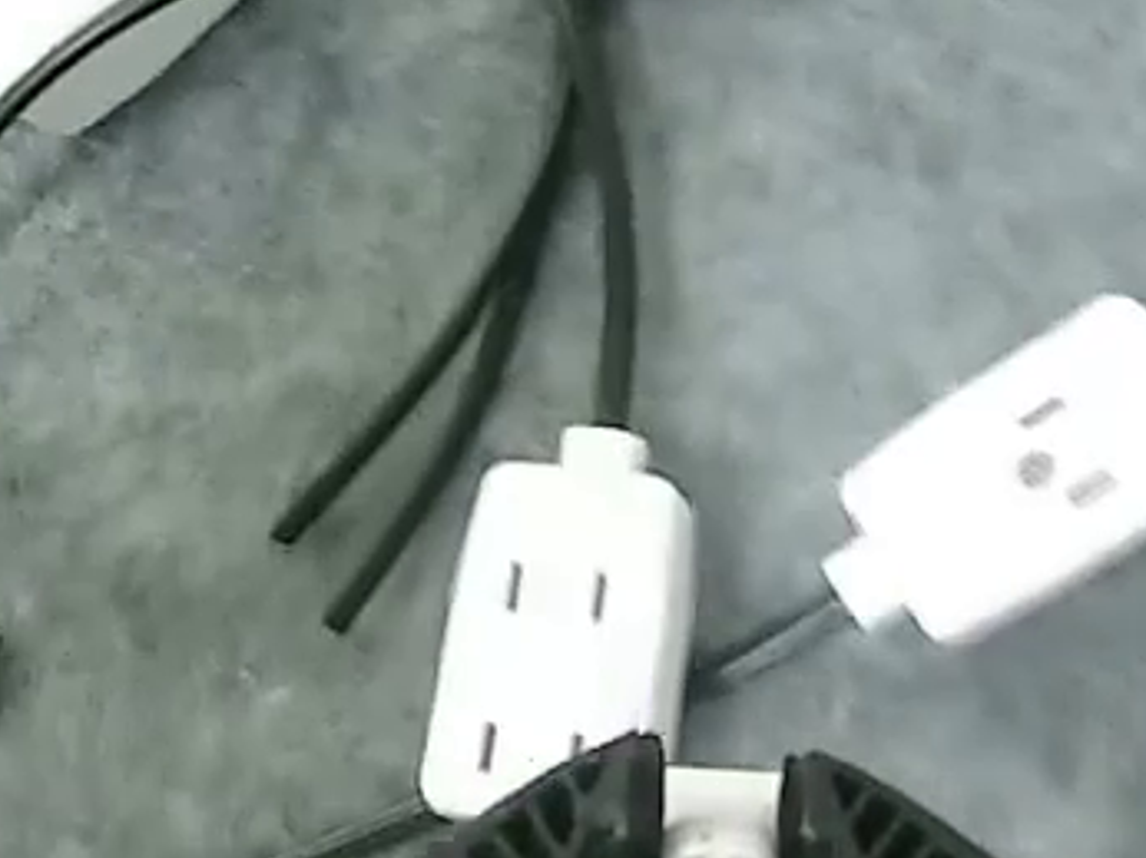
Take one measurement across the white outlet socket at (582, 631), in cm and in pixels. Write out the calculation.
Real span ≈ 3.3 cm
Opposite edges: (450, 609), (688, 649)
Span in pixels = sqrt((688 - 450)^2 + (649 - 609)^2) = 241 px
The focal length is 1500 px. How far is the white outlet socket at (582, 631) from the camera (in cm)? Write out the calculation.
Distance from the camera = focal length * real span / span in pixels = 1500 * 3.3 / 241 = 20.5 cm
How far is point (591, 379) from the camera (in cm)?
23.6
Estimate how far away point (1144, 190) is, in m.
0.236
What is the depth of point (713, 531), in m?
0.231
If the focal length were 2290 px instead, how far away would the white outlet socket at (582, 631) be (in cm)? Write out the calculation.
Distance from the camera = focal length * real span / span in pixels = 2290 * 3.3 / 241 = 31.4 cm
